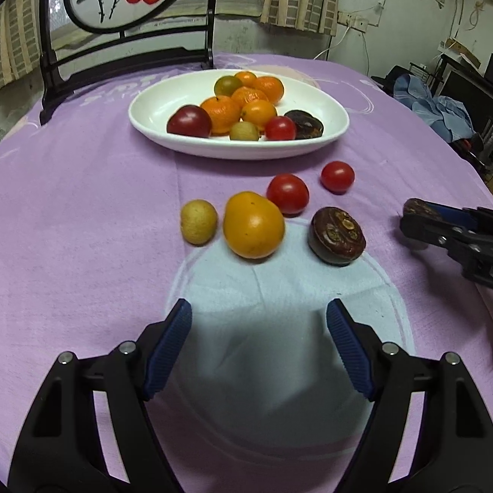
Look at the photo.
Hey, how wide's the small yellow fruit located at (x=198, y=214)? 23 mm
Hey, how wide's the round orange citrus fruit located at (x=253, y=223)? 36 mm
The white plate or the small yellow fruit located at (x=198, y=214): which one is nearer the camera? the small yellow fruit
